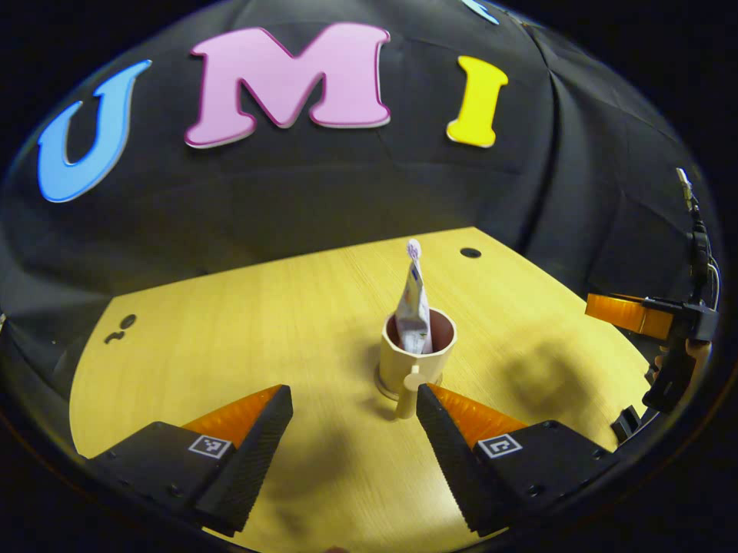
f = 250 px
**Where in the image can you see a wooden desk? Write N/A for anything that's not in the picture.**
(x=210, y=338)

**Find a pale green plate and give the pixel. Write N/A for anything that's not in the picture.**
N/A

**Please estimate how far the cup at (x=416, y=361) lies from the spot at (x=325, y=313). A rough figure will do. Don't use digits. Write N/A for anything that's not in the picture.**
Twenty-two centimetres.

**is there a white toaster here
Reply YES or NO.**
NO.

